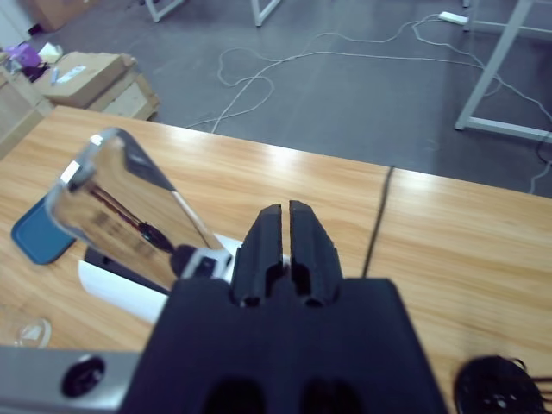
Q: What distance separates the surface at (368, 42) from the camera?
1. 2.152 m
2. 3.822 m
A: 1
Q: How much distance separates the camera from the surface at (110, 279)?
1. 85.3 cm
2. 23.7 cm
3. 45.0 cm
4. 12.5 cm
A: 2
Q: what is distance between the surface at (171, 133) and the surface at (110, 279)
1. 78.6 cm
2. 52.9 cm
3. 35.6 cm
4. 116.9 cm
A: 2
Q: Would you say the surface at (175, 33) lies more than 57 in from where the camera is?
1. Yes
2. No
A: 1
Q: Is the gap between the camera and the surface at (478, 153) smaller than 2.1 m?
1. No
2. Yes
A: 2
